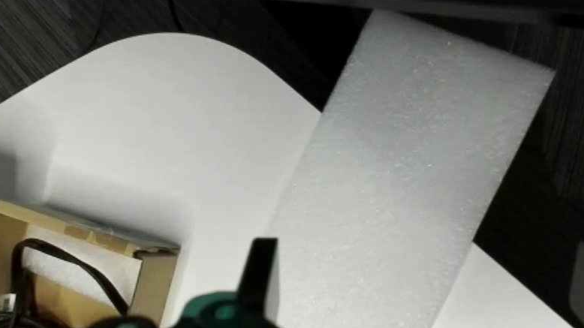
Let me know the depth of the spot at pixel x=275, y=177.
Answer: Maybe 363 mm.
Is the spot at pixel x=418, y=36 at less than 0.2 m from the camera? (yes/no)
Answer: no
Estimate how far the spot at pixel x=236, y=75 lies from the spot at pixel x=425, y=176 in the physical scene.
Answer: Straight line: 150 mm.
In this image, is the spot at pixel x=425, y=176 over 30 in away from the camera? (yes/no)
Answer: no
